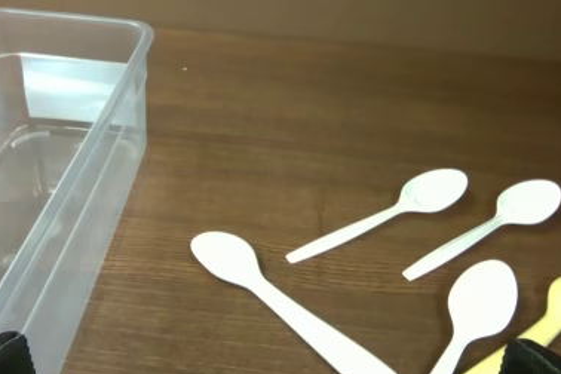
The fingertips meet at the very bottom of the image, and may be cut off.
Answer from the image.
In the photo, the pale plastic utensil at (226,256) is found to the left of the gripper.
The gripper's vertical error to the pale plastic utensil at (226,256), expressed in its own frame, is 102 mm down.
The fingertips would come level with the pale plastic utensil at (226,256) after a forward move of 193 mm.
